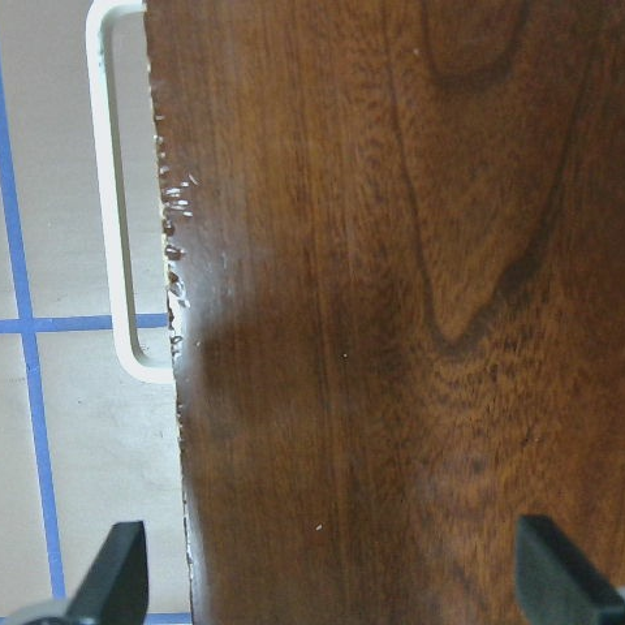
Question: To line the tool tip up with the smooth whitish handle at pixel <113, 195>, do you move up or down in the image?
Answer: up

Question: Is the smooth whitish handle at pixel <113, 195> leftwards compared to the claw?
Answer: yes

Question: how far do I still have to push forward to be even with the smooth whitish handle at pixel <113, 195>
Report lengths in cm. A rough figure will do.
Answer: 11

